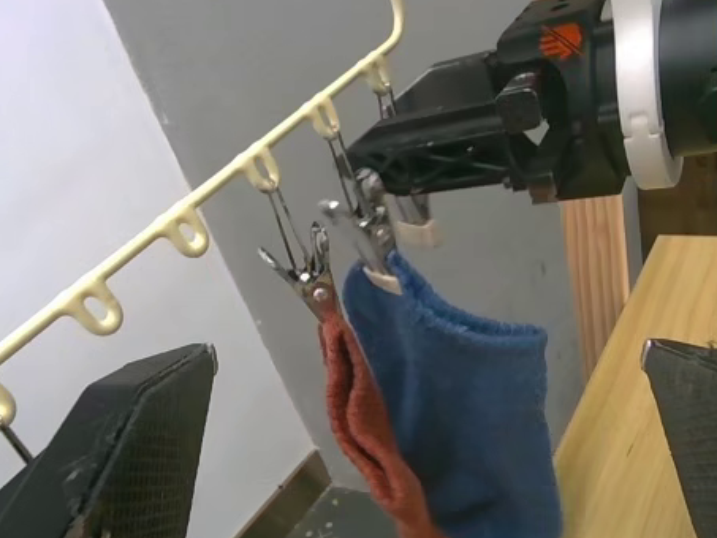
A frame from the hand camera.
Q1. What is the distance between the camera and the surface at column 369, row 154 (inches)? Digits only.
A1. 8.6

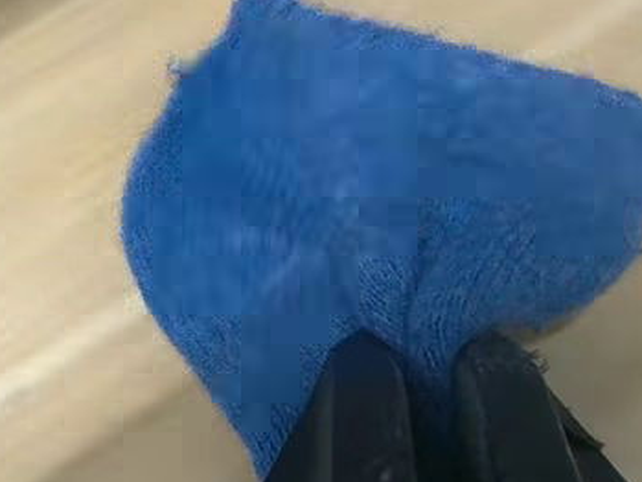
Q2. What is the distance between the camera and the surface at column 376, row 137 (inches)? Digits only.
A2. 4.0

